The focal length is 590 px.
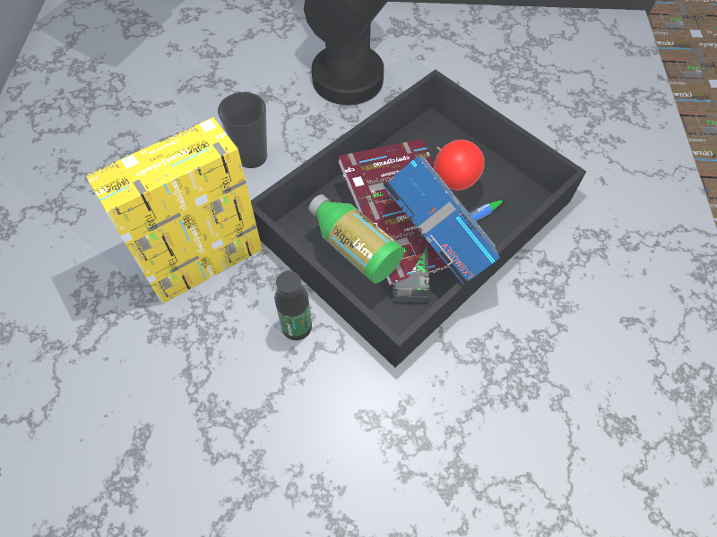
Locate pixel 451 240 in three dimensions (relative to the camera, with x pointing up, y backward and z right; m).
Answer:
(0.036, -0.751, 0.118)

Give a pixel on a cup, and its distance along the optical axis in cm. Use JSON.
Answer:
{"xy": [246, 134], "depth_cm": 88.0}

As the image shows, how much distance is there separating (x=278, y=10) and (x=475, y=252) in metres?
0.711

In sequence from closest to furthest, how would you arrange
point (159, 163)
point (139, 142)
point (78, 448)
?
point (159, 163)
point (78, 448)
point (139, 142)

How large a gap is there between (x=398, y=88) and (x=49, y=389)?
0.736 metres

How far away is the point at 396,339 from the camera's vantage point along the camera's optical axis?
72.9cm

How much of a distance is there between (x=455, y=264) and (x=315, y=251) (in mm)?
226

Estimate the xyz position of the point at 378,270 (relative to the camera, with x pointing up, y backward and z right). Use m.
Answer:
(-0.003, -0.760, 0.026)

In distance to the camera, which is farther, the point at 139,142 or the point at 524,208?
the point at 139,142

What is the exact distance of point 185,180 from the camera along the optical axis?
0.674 metres

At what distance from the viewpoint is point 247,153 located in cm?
92.1

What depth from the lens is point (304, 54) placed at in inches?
43.23

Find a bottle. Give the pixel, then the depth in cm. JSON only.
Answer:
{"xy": [292, 306], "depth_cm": 72.4}

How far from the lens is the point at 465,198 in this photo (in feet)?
3.051

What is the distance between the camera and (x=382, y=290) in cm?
84.5

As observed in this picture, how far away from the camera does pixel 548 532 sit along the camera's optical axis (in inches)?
27.14

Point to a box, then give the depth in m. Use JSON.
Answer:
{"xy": [442, 219], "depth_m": 0.748}

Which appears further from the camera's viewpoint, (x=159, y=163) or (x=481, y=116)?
(x=481, y=116)

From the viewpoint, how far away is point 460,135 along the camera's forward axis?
99.7 centimetres

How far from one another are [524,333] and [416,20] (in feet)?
2.222
